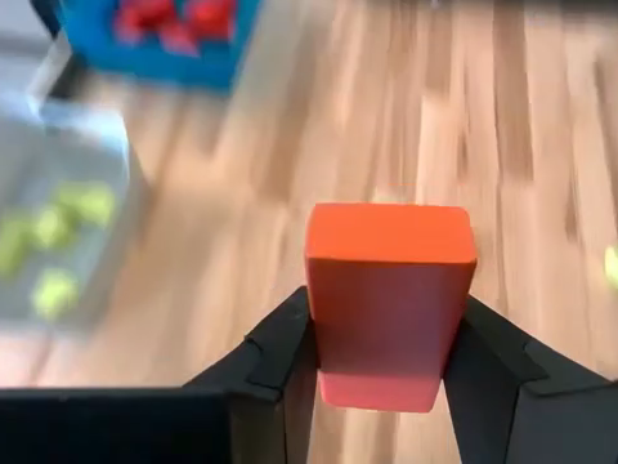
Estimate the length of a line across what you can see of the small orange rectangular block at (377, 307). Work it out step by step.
Real size ≈ 3.0 cm
Edges: (310, 307), (465, 307)
Size in the image = 465 - 310 = 155 px
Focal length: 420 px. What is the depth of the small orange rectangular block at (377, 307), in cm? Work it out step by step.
Distance = focal length · real size / size in the image = 420 · 3.0 / 155 = 8.1 cm
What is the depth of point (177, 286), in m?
0.40
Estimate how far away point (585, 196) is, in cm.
45.9
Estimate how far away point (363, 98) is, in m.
0.50
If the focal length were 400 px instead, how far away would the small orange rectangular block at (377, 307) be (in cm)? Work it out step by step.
Distance = focal length · real size / size in the image = 400 · 3.0 / 155 = 7.7 cm
